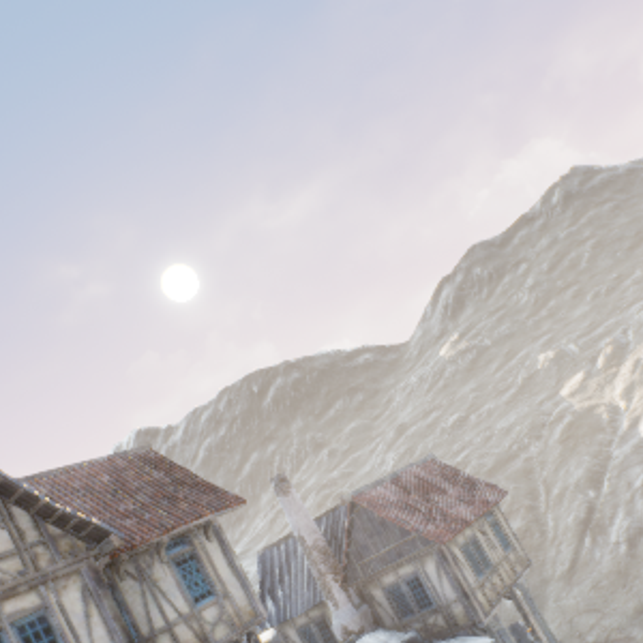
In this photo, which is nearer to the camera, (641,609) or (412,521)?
(412,521)

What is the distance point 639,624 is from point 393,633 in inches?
849

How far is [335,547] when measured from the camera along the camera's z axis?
26580mm

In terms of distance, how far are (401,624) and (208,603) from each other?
32.8 ft

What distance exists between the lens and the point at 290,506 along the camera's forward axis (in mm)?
25315

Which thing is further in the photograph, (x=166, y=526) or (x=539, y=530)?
(x=539, y=530)

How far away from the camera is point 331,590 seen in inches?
951

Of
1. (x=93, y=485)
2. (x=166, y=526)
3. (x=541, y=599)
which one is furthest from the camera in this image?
(x=541, y=599)

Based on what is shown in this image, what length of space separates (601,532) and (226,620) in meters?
36.7

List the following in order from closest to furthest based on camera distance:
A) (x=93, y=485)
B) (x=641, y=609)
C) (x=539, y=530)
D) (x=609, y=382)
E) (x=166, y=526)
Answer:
(x=166, y=526) → (x=93, y=485) → (x=641, y=609) → (x=539, y=530) → (x=609, y=382)

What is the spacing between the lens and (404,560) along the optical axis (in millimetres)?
23057

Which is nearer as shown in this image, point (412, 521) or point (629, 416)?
point (412, 521)

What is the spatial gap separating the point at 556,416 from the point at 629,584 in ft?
89.3

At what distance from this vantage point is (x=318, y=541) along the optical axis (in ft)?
81.6

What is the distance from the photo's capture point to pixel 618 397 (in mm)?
61718

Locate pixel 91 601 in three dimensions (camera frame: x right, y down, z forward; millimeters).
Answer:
(-4575, 5622, 13119)

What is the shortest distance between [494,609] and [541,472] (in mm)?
37922

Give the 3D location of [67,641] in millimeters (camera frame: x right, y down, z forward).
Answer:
(-4777, 6077, 12300)

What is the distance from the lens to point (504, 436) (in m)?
70.1

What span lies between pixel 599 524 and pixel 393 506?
28518mm

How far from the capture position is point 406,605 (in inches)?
915

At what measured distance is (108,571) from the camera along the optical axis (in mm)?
14961

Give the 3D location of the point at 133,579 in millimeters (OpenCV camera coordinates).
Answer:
(-4324, 6040, 15280)
